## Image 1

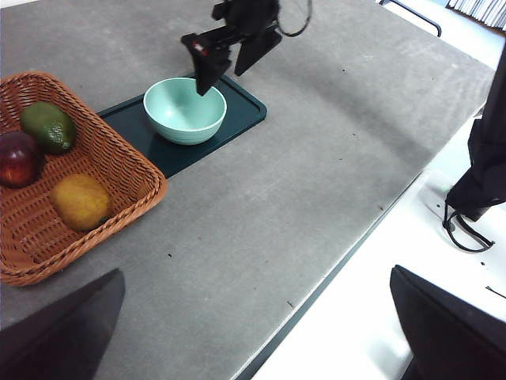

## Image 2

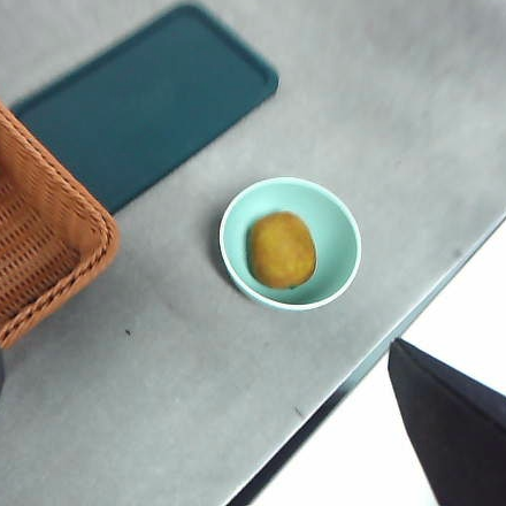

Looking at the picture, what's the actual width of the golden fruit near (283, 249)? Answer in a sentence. The span of the golden fruit near (283, 249) from edge to edge is 5.7 centimetres.
